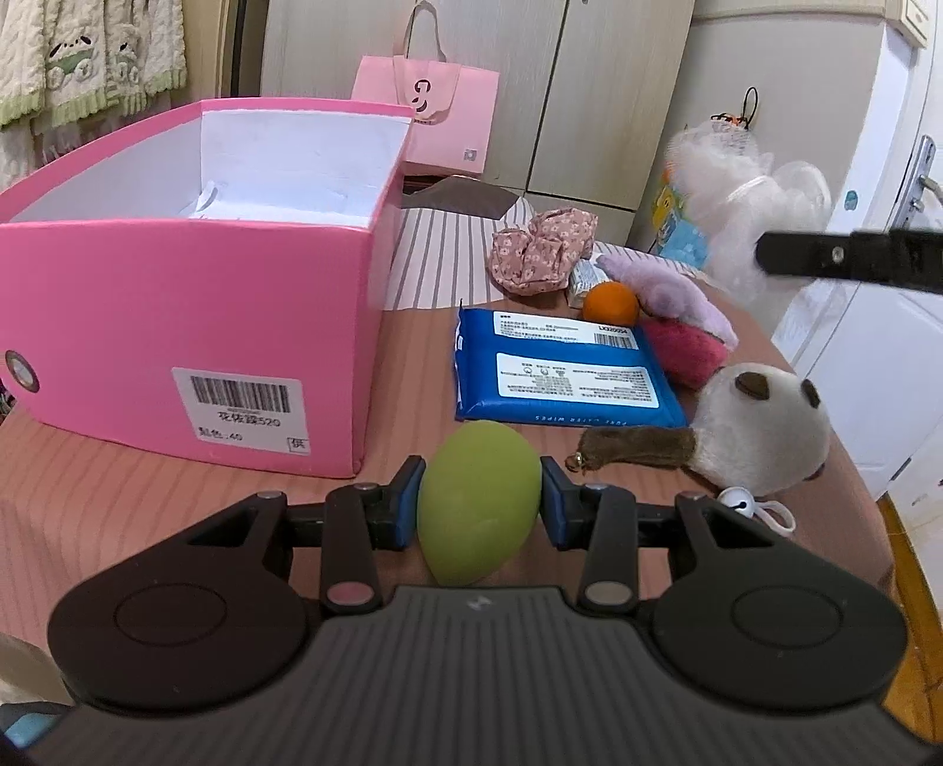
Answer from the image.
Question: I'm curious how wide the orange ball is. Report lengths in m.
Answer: 0.037 metres

